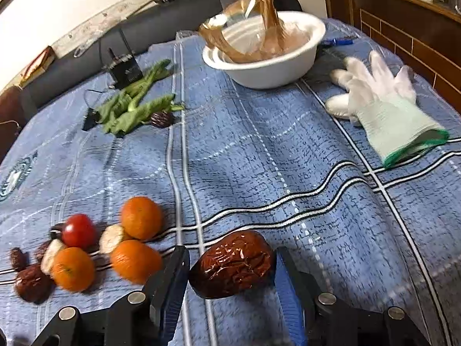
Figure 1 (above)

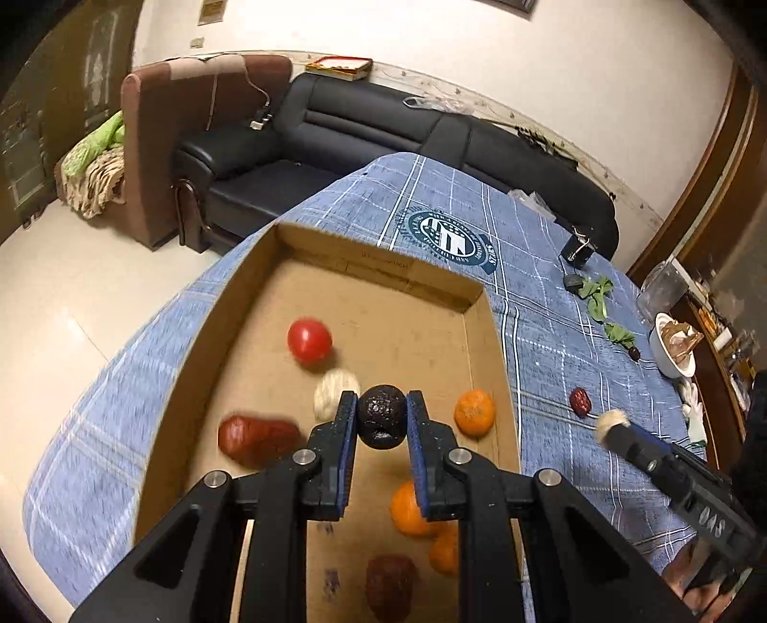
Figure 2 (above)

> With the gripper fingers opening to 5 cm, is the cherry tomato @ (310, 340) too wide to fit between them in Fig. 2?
No.
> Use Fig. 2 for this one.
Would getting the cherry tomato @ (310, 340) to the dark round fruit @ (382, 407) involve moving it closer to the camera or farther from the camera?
closer
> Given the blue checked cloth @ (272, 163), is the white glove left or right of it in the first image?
right
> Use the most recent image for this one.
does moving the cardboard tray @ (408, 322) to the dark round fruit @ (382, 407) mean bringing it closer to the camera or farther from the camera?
closer
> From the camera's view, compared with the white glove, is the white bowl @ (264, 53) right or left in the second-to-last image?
left
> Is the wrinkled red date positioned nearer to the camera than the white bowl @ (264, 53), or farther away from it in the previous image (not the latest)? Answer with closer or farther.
closer
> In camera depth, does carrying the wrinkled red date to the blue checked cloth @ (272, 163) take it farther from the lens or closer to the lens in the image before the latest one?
farther
